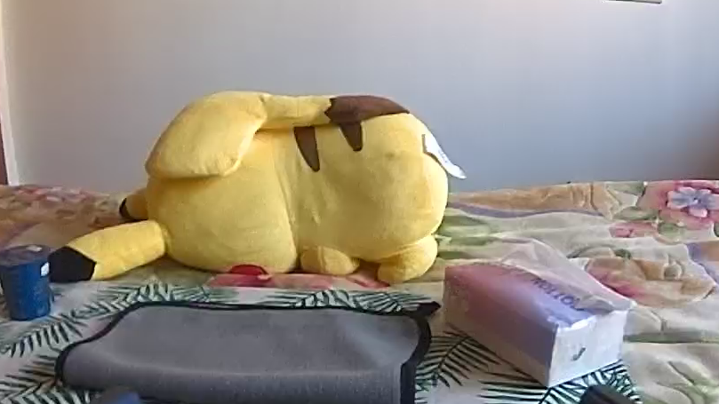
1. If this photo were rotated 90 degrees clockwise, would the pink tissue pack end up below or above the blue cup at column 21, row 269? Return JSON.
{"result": "below"}
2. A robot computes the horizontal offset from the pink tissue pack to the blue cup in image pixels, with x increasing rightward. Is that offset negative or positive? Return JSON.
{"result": "negative"}
